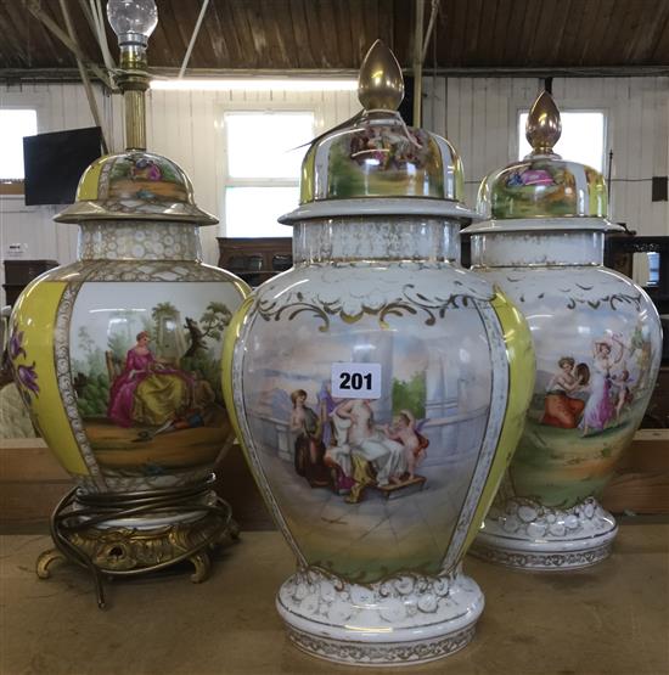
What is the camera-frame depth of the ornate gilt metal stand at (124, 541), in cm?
91.0
